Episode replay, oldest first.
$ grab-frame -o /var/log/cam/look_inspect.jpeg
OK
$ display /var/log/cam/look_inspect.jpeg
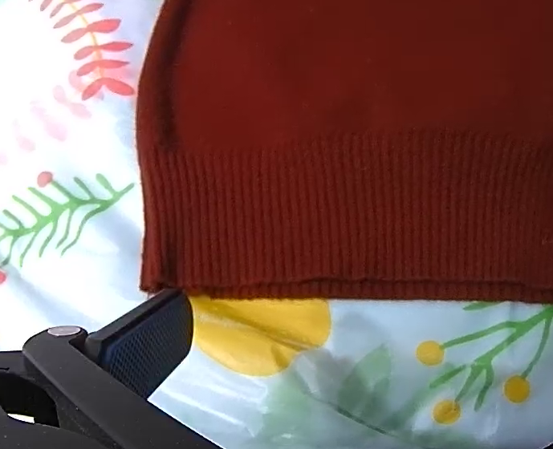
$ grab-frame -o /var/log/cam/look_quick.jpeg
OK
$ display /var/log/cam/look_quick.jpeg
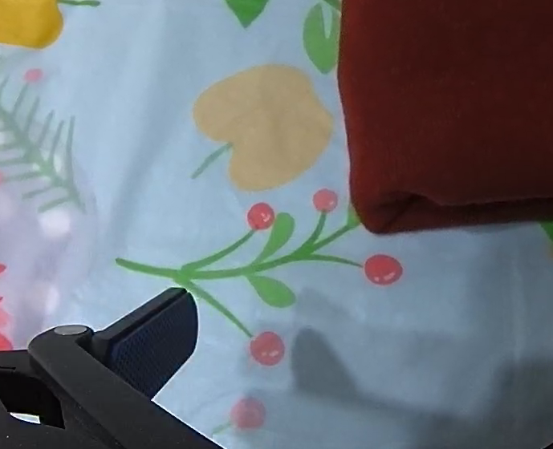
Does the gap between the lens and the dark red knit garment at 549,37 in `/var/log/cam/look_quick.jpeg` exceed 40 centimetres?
No

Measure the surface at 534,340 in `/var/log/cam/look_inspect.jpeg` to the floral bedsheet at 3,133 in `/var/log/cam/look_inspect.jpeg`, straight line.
About 29.6 centimetres apart.

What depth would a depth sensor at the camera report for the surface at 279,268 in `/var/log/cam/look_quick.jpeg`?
Its depth is about 23.3 centimetres.

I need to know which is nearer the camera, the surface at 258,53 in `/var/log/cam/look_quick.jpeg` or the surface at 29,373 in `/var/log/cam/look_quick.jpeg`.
Pretty sure it's the surface at 29,373 in `/var/log/cam/look_quick.jpeg`.

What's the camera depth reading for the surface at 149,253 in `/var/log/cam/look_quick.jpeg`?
24.0 centimetres, roughly.

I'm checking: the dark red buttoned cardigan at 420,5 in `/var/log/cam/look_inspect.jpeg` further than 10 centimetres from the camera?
Yes

